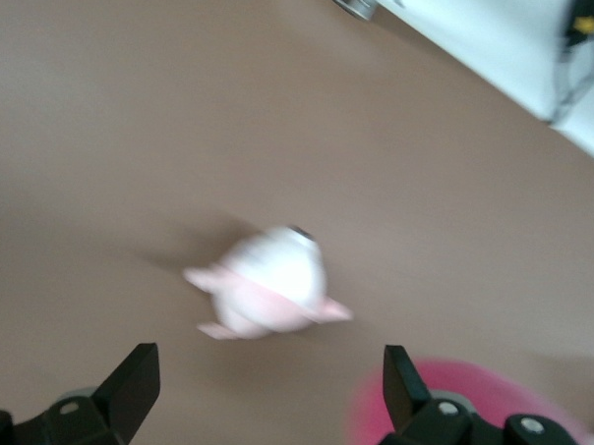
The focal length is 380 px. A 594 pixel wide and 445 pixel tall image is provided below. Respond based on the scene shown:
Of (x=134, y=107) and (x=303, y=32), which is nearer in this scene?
(x=134, y=107)

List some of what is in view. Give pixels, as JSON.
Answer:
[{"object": "pink toy", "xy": [468, 396]}]

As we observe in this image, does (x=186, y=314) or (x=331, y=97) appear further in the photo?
(x=331, y=97)

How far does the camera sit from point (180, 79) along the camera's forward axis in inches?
19.83

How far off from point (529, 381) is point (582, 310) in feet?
0.522

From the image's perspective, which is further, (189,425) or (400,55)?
(400,55)

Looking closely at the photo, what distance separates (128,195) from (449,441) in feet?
1.589

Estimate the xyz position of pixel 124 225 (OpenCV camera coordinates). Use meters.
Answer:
(-0.225, 0.004, 0.493)

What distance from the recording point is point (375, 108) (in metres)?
0.569

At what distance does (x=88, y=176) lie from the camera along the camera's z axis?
18.95 inches

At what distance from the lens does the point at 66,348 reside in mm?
481

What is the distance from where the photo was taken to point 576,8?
0.568m

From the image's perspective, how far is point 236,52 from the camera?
51.9cm

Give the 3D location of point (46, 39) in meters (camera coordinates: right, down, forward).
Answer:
(-0.310, -0.226, 0.466)

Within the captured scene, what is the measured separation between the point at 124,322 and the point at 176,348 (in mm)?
76

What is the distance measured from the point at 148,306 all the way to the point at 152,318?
17 millimetres

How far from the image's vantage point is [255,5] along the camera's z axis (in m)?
0.523

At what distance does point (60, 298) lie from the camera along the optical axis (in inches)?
18.81
